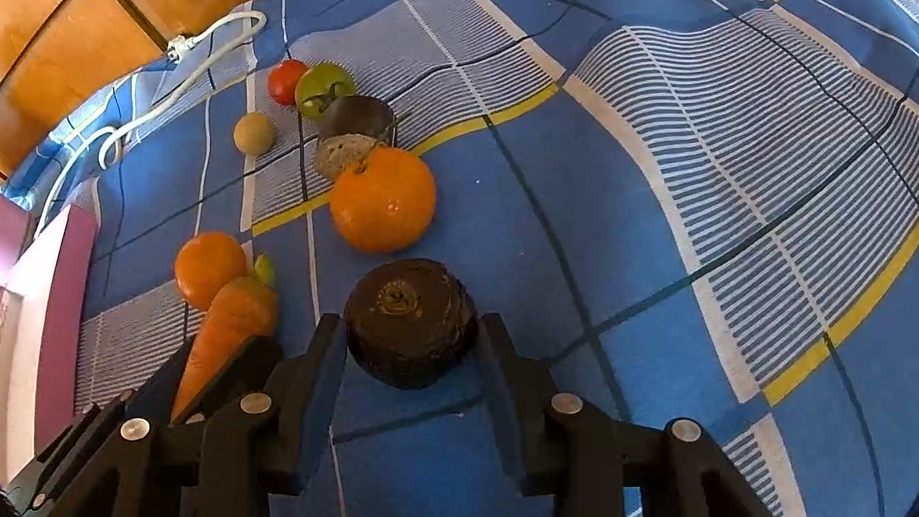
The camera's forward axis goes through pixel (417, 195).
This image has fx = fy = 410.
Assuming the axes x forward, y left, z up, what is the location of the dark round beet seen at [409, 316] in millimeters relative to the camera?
[116, 0, -29]
